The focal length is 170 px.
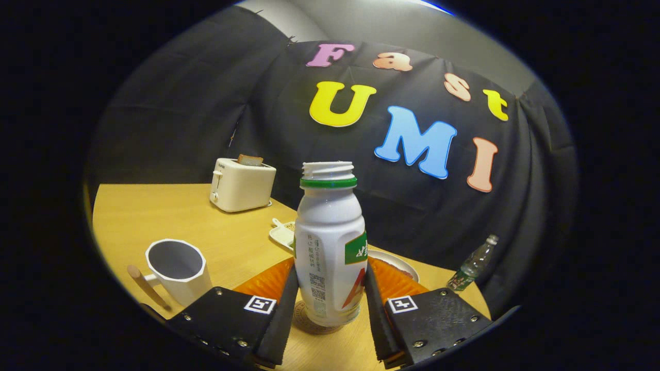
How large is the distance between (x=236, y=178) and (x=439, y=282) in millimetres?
700

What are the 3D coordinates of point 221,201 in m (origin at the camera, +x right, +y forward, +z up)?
(-0.350, 0.447, -0.033)

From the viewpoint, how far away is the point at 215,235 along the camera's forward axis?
0.316m

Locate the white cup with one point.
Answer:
(178, 270)

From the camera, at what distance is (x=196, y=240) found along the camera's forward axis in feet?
0.857

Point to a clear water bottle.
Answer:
[472,268]

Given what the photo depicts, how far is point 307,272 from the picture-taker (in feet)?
0.337

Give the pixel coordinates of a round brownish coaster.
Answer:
[306,323]

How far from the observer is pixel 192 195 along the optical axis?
1.540ft

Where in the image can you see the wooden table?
(154, 216)

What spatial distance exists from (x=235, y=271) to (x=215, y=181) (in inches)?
14.69

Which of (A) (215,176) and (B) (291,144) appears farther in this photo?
(B) (291,144)

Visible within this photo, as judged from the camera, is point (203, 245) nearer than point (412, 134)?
Yes

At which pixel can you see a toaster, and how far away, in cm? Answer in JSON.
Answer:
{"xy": [241, 185], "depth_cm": 48.2}

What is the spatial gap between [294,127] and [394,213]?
69.7cm

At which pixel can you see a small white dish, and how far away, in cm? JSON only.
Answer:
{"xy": [282, 234], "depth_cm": 41.0}

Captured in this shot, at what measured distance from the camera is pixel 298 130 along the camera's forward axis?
0.813 metres

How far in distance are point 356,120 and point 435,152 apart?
1.321ft

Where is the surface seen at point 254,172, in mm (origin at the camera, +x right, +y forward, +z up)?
(-265, 523, 74)

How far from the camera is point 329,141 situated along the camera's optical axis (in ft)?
2.527

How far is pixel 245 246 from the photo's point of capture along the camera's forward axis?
322 mm

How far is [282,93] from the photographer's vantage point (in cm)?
82.8
